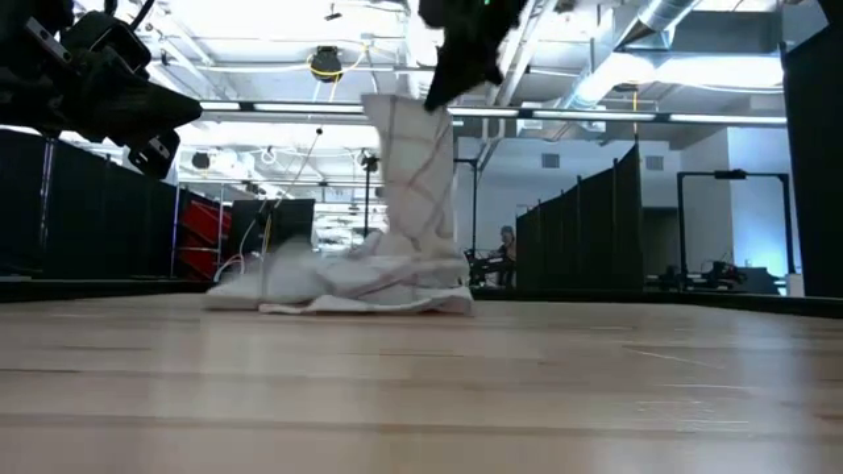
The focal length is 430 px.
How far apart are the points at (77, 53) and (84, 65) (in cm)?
3.0
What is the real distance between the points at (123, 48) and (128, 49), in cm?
0.5
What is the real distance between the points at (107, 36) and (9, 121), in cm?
11.2
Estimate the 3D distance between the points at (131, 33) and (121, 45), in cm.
1.4
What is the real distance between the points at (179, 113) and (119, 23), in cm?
10.8
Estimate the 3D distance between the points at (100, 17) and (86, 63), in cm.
7.0
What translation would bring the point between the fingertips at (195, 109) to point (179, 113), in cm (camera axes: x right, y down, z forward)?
-1.0, 0.5, -0.7
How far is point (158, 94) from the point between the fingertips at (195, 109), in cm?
3.0
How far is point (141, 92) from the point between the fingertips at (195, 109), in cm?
4.3
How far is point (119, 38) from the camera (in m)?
0.388
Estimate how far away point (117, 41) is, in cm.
38.8
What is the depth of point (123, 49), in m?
0.396
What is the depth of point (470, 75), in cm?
51.4
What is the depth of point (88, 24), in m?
0.375
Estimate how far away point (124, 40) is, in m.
0.393
